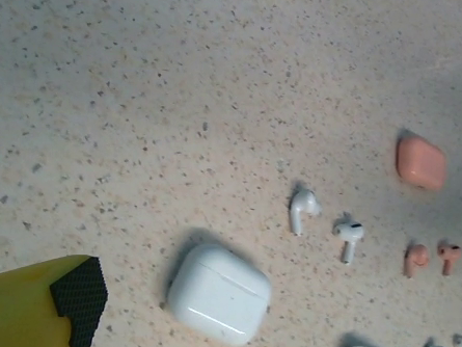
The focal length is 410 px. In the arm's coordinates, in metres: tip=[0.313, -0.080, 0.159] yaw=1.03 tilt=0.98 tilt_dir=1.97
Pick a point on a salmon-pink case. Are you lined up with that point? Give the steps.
Salmon-pink case: pixel (420, 162)
Where the gripper would land if lowered vertically: (97, 254)
Gap right in the image: about 0.263 m
Gap up in the image: about 0.077 m
Image right, in the arm's axes = (cos(yaw), sin(yaw)) = (cos(1.03), sin(1.03)) = (0.515, 0.857)
Image up, in the arm's axes = (-sin(yaw), cos(yaw)) = (-0.857, 0.515)
Move = gap right * image right + gap up * image up = 0.263 * (0.515, 0.857) + 0.077 * (-0.857, 0.515) = (0.069, 0.265) m
Goal = tip + move = (0.313, -0.080) + (0.069, 0.265) = (0.382, 0.185) m
Length of the move = sqrt(0.069^2 + 0.265^2) = 0.274 m
Lined up (within 0.02 m)? 0.274 >= 0.02, so no
